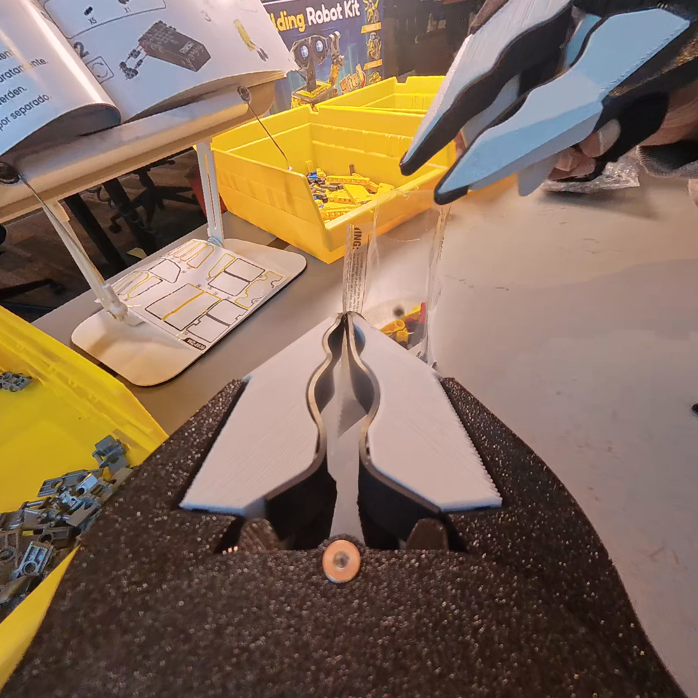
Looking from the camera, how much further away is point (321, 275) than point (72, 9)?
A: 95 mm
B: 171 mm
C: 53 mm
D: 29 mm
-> B
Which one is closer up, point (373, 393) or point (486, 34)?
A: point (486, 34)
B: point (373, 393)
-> B
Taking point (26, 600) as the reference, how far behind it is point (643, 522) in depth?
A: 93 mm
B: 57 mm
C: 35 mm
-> C
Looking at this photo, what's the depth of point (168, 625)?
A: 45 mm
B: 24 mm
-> A
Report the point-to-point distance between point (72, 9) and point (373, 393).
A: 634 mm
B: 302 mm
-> B
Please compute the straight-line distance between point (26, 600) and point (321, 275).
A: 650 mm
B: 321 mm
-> B
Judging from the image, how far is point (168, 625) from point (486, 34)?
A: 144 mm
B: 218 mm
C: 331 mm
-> B
